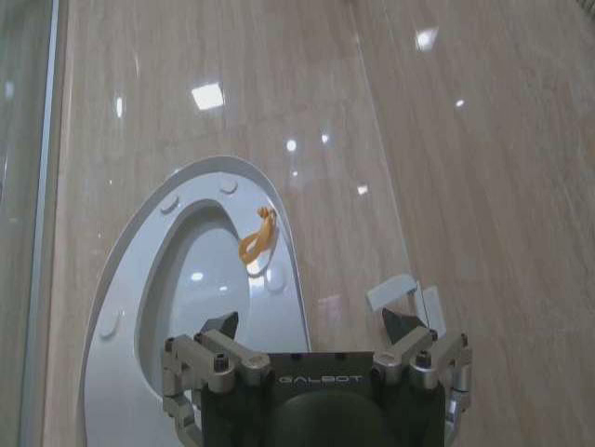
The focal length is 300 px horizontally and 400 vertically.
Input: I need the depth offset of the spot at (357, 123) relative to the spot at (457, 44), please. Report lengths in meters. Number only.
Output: 0.503
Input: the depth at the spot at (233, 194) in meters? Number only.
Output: 0.630
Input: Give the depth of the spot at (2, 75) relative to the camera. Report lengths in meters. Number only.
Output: 1.049
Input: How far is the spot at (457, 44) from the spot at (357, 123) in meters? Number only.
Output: 0.508
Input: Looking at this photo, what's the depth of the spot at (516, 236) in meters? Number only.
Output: 0.407
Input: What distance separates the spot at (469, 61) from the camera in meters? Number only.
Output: 0.458
